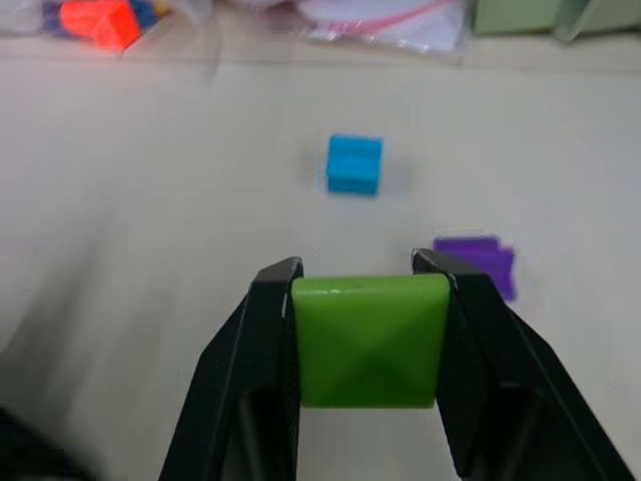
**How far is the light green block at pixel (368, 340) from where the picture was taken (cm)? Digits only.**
7.4

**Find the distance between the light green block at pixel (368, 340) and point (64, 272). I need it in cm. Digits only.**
19.9

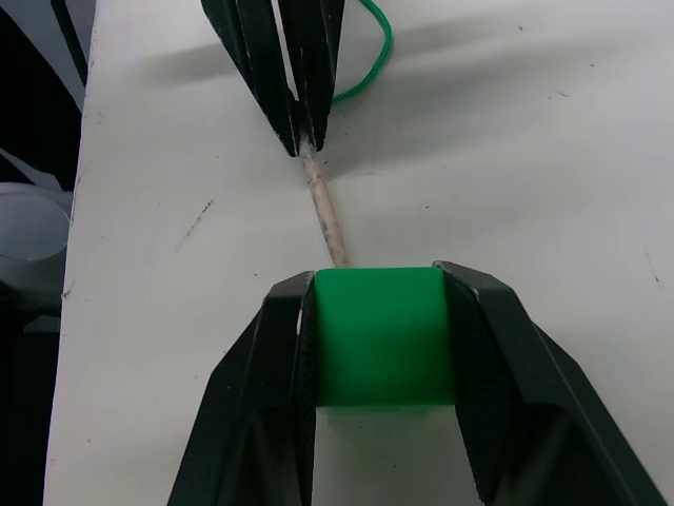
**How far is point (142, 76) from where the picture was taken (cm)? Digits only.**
16.4

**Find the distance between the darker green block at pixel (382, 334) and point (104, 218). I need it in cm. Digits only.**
10.6

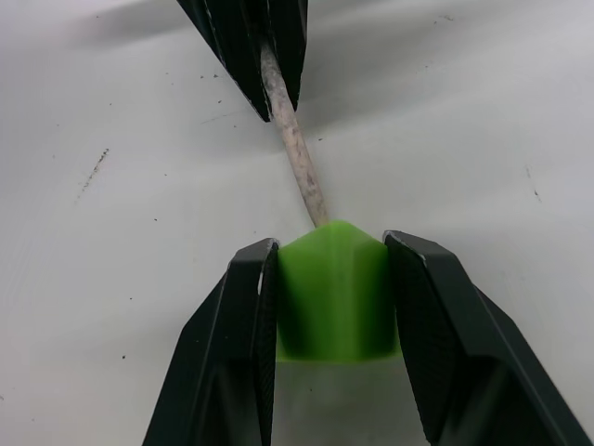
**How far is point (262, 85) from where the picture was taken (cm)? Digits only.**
9.5

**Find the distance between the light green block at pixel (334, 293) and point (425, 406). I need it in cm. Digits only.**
2.8

